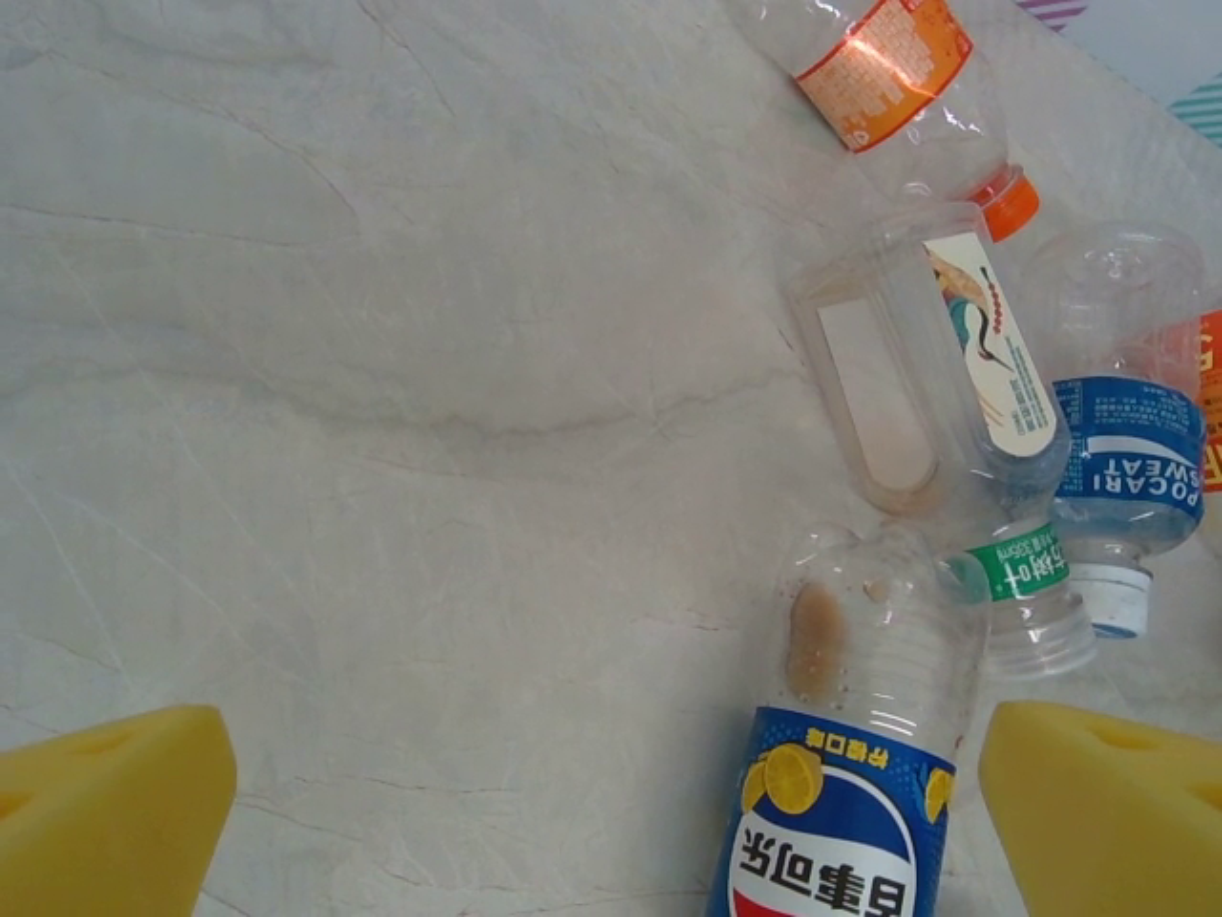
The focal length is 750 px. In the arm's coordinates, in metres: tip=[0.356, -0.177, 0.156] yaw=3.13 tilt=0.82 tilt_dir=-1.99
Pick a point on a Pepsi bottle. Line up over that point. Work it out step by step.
Pepsi bottle: at (841, 803)
Spot straight below the gripper: (417, 707)
Gap right in the image ≈ 0.099 m
Gap up in the image ≈ -0.024 m
Image right, in the arm's axes = (cos(yaw), sin(yaw)) = (cos(3.13), sin(3.13)) = (-1.000, 0.012)
Image up, in the arm's axes = (-sin(yaw), cos(yaw)) = (-0.012, -1.000)
Move = gap right × image right + gap up × image up = 0.099 × (-1.000, 0.012) + (-0.024) × (-0.012, -1.000) = (-0.099, 0.025) m
Target = tip + move = (0.356, -0.177) + (-0.099, 0.025) = (0.257, -0.152) m
Distance to move = √((-0.099)² + 0.025²) = 0.102 m
Lined up before the move (within 0.02 m)? 0.102 ≥ 0.02, so no
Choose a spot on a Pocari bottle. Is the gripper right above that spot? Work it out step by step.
Pocari bottle: at (1123, 459)
Spot straight below the gripper: (417, 707)
Gap right in the image ≈ 0.232 m
Gap up in the image ≈ 0.082 m
Image right, in the arm's axes = (cos(yaw), sin(yaw)) = (cos(3.13), sin(3.13)) = (-1.000, 0.012)
Image up, in the arm's axes = (-sin(yaw), cos(yaw)) = (-0.012, -1.000)
Move = gap right × image right + gap up × image up = 0.232 × (-1.000, 0.012) + 0.082 × (-0.012, -1.000) = (-0.233, -0.079) m
Target = tip + move = (0.356, -0.177) + (-0.233, -0.079) = (0.123, -0.256) m
Distance to move = √((-0.233)² + (-0.079)²) = 0.246 m
Lined up (within 0.02 m)? 0.246 ≥ 0.02, so no
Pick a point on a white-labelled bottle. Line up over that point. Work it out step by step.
White-labelled bottle: at (936, 363)
Spot straight below the gripper: (417, 707)
Gap right in the image ≈ 0.149 m
Gap up in the image ≈ 0.105 m
Image right, in the arm's axes = (cos(yaw), sin(yaw)) = (cos(3.13), sin(3.13)) = (-1.000, 0.012)
Image up, in the arm's axes = (-sin(yaw), cos(yaw)) = (-0.012, -1.000)
Move = gap right × image right + gap up × image up = 0.149 × (-1.000, 0.012) + 0.105 × (-0.012, -1.000) = (-0.150, -0.103) m
Target = tip + move = (0.356, -0.177) + (-0.150, -0.103) = (0.206, -0.280) m
Distance to move = √((-0.150)² + (-0.103)²) = 0.182 m
Lined up before the move (within 0.02 m)? 0.182 ≥ 0.02, so no
